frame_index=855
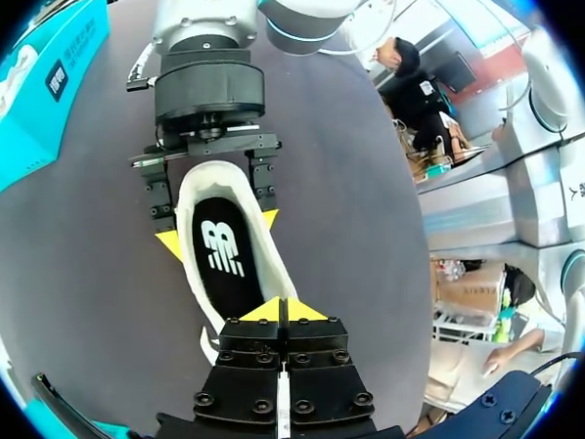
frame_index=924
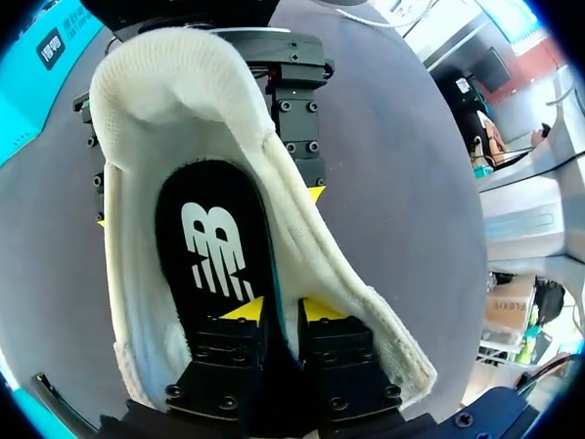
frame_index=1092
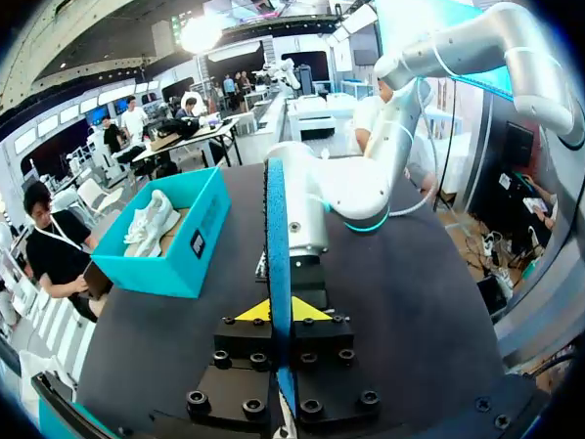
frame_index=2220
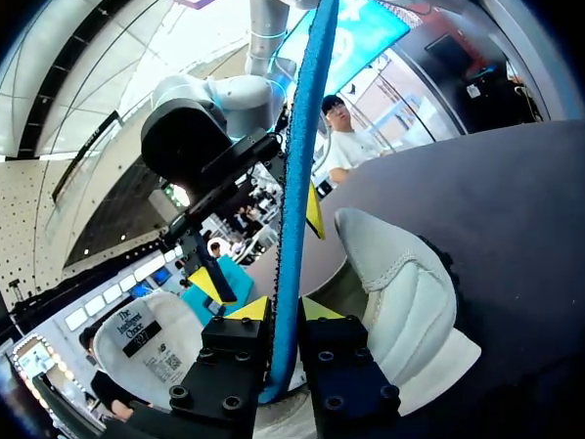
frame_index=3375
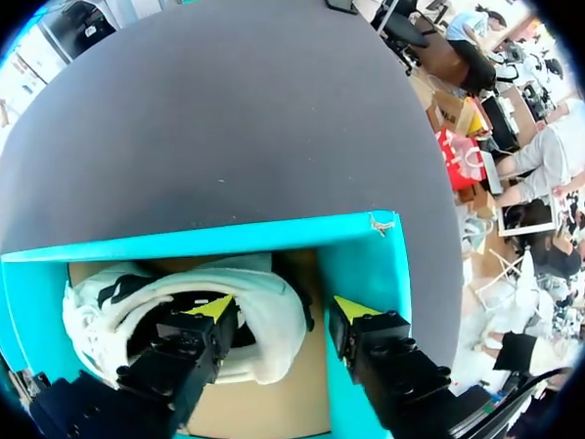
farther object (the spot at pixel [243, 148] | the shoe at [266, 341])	spot at pixel [243, 148]
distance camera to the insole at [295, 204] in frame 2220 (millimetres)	64
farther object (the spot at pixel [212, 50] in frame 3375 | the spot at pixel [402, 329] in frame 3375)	spot at pixel [212, 50] in frame 3375
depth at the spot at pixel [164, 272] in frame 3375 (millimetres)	182
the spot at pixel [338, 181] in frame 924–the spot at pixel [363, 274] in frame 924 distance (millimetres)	81
